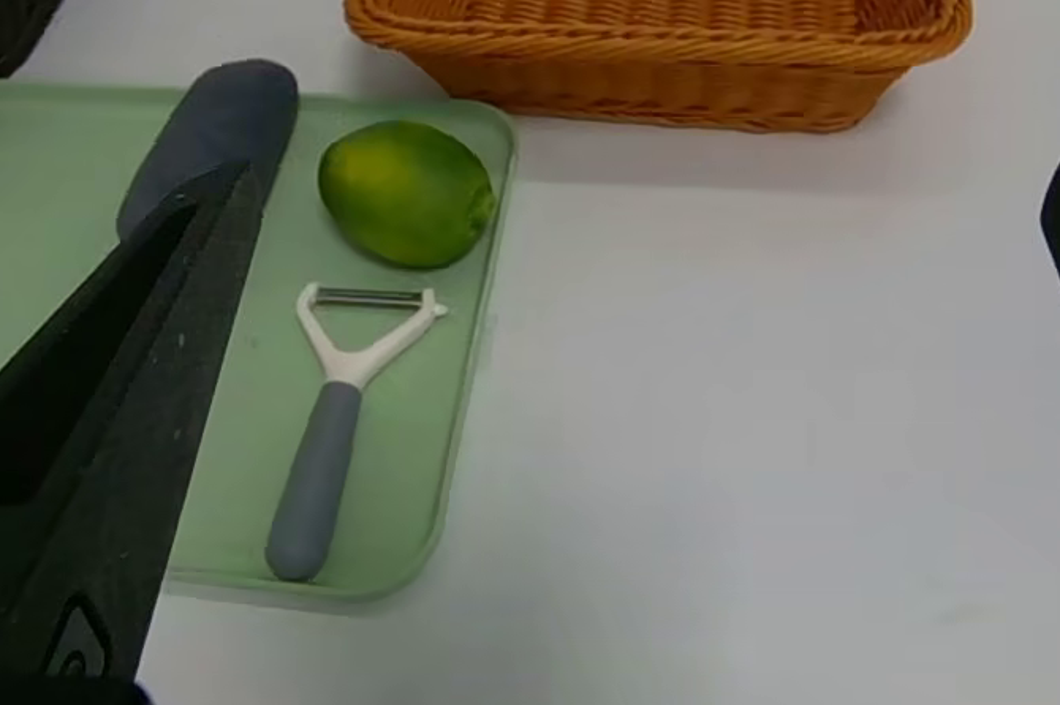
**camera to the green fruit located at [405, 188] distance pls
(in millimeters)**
About 459 mm.

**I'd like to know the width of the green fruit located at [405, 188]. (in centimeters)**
About 7.9 cm.

